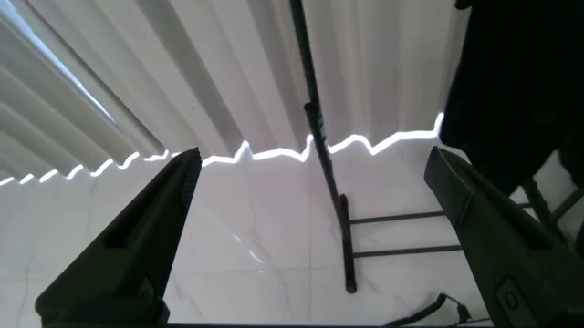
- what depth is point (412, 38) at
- From the viewpoint of this photo, point (412, 38) is 100cm away.
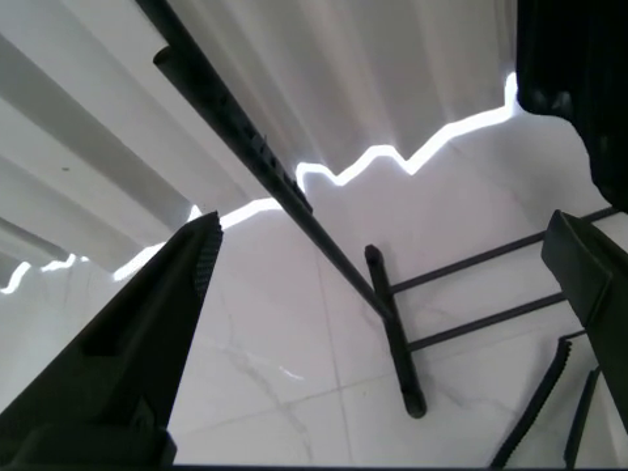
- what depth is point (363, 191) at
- From the viewpoint of this photo, point (363, 191) is 111cm away.
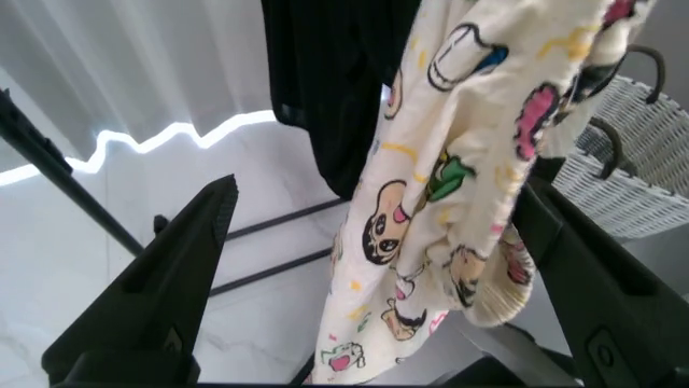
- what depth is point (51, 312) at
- From the viewpoint of this photo, point (51, 312) is 81cm away.
